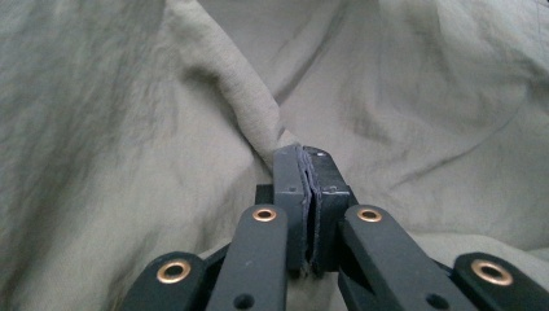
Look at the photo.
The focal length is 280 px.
Operator: Find out if the spot at column 512, row 103 is farther than 11 in from the camera
Robot: nope
Operator: what is distance of the spot at column 395, row 58 to the camera
Give it in inches. A rough figure will do. Answer in a sentence.
Robot: By my estimate, the spot at column 395, row 58 is 7 in from the camera.
Operator: Distance of the spot at column 496, row 106 from the lens in inches? A rough figure will do. Answer in a sentence.
Robot: In this image, the depth of the spot at column 496, row 106 is roughly 7 in.
Operator: What distance is there between the spot at column 337, row 255 and the spot at column 395, row 58 in inches? A rough figure will do. Answer in a sentence.
Robot: The spot at column 395, row 58 lies at a distance from the spot at column 337, row 255 of about 5 in.
Operator: Which is nearer to us in this shot, the spot at column 455, row 27 or the spot at column 294, row 248? Answer in a sentence.
Robot: In the depth comparison of the spot at column 455, row 27 and the spot at column 294, row 248, the closer one is the spot at column 294, row 248.
